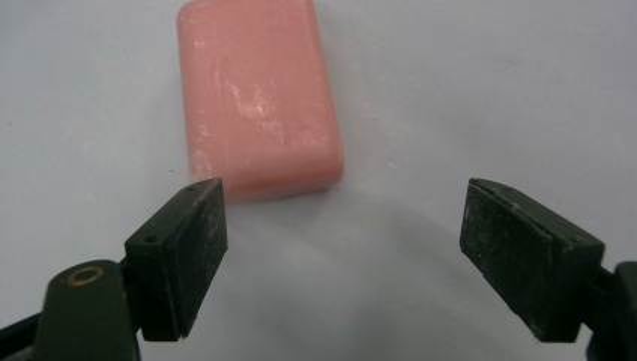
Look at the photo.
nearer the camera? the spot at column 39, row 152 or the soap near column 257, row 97 The soap near column 257, row 97.
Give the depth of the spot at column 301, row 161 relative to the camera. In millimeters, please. 108 mm.
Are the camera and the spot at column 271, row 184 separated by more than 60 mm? Yes.
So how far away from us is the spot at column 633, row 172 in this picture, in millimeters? 129 mm.
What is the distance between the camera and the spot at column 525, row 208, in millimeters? 74 mm.
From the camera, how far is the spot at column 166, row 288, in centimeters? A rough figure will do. 6 cm.
